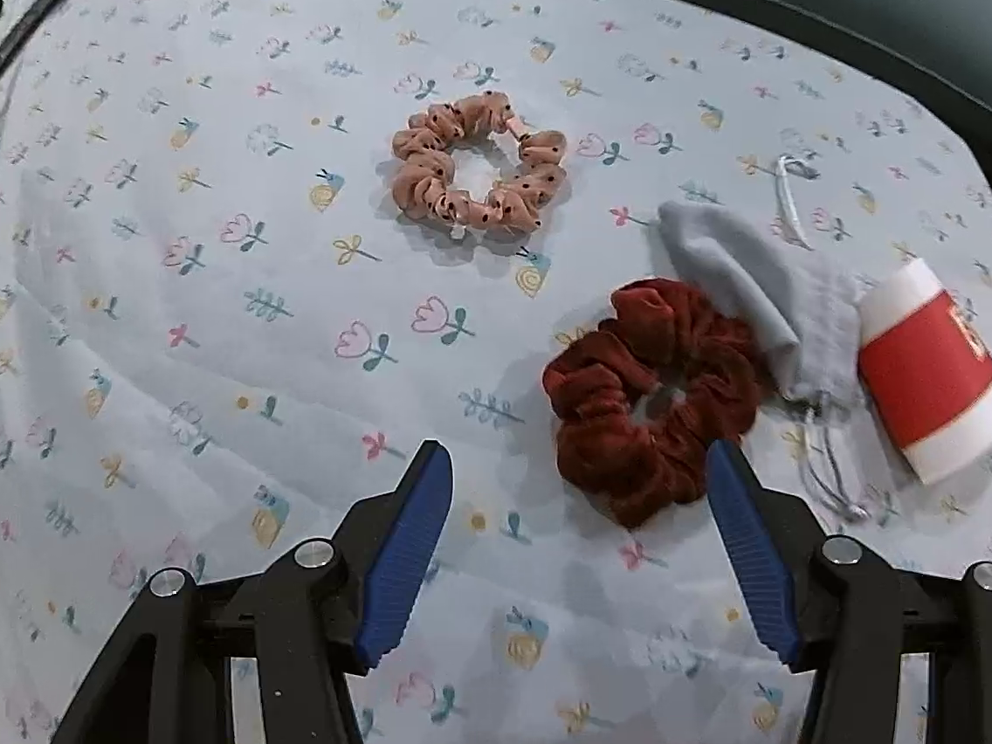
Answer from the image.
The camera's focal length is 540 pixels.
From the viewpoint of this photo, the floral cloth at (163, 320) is 0.17 m away.
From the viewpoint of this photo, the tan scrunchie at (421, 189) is 0.20 m away.
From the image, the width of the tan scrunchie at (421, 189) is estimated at 0.07 m.
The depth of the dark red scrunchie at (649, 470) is 0.16 m.
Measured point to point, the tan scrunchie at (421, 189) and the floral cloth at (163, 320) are 0.12 m apart.
